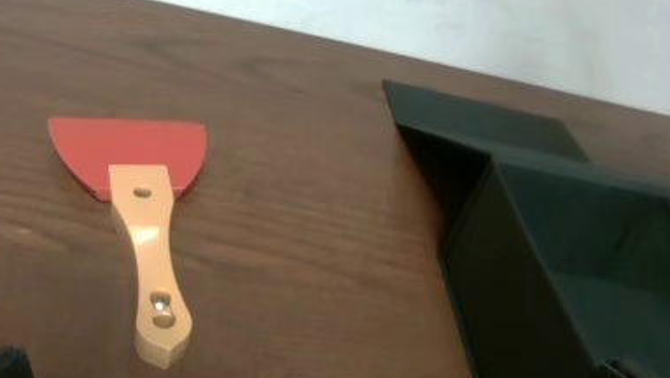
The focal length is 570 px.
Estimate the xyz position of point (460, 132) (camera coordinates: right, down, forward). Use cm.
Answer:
(11.1, -5.1, 50.9)

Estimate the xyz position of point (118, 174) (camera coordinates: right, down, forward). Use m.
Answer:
(-0.125, -0.009, 0.323)

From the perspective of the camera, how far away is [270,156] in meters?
0.406

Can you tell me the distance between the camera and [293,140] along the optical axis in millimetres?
429

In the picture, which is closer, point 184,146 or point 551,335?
point 551,335

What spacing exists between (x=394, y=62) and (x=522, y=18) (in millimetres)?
141

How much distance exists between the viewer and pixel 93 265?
11.40 inches

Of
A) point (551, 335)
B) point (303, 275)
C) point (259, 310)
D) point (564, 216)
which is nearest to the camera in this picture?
point (551, 335)

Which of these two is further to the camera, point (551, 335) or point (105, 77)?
point (105, 77)

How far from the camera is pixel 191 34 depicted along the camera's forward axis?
517mm

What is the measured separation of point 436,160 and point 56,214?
0.938ft

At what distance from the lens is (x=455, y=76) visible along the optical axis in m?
0.608

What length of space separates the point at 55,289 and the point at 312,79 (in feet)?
1.004

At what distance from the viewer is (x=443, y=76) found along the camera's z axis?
598mm

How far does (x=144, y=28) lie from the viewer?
0.499 metres

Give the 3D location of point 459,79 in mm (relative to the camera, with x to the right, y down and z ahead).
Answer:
(130, -115, 601)

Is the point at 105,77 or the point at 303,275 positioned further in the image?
the point at 105,77

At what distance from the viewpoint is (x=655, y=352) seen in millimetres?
353

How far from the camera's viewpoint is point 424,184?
43.3 centimetres

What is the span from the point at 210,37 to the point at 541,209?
33.3cm

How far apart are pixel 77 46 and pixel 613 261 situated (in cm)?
43.0

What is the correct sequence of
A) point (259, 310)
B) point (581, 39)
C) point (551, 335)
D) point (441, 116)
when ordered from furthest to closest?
point (581, 39) > point (441, 116) > point (259, 310) > point (551, 335)

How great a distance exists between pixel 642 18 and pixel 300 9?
36.5cm
